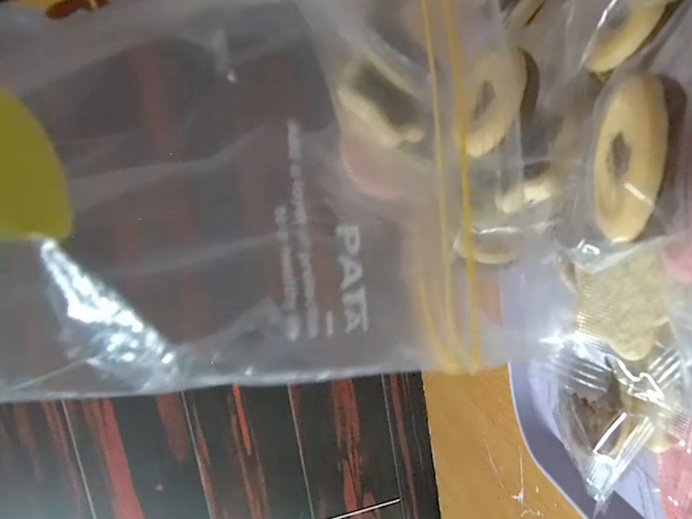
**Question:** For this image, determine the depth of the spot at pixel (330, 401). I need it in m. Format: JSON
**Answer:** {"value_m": 0.763}

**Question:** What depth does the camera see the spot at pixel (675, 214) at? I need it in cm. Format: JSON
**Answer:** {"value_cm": 10.1}

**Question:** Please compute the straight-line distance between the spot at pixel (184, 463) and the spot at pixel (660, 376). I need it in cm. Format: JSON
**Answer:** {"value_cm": 71.0}

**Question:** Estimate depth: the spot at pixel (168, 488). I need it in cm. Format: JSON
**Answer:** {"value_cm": 75.6}

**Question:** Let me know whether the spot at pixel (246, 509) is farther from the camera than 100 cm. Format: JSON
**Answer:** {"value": false}

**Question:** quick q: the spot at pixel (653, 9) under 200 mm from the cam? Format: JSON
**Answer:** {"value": true}

